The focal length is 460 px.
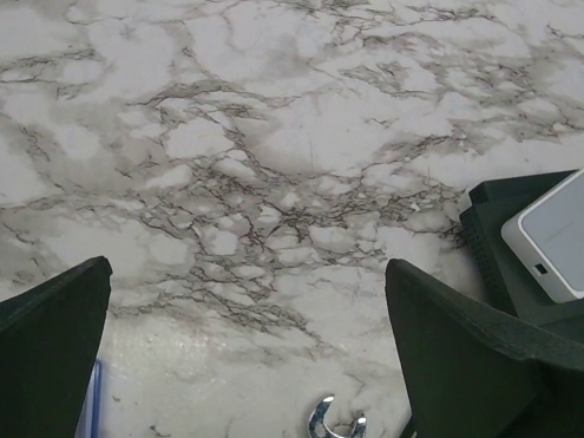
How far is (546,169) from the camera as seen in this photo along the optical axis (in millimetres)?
453

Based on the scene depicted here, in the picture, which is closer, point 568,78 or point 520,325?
point 520,325

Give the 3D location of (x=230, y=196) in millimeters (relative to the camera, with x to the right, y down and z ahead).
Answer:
(-52, -19, 391)

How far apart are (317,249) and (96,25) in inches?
11.79

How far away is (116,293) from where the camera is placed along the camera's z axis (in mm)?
349

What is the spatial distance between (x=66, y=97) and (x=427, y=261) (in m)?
0.347

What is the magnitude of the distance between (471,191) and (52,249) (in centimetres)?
35.9

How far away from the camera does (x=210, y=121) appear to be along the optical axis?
0.412 metres

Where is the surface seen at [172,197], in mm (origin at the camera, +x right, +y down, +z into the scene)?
(-100, -18, 382)

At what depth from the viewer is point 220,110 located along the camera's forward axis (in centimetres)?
41.8

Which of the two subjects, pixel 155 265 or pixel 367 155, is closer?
pixel 155 265

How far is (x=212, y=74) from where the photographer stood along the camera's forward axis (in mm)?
429

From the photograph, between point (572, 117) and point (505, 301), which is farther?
point (572, 117)

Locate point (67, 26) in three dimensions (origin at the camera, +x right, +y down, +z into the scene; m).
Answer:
(-0.213, -0.183, 0.423)

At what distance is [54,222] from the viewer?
14.14 inches

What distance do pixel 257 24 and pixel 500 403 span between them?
1.467 feet

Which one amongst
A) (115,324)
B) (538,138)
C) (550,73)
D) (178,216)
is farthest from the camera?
(550,73)

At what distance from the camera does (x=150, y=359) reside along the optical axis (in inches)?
13.30

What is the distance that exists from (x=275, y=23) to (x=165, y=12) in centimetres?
10.9

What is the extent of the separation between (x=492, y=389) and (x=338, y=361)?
0.947 feet

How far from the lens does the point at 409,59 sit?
1.552ft

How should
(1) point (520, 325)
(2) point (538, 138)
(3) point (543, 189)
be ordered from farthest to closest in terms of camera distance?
(2) point (538, 138) → (3) point (543, 189) → (1) point (520, 325)

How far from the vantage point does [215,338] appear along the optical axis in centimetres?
35.0
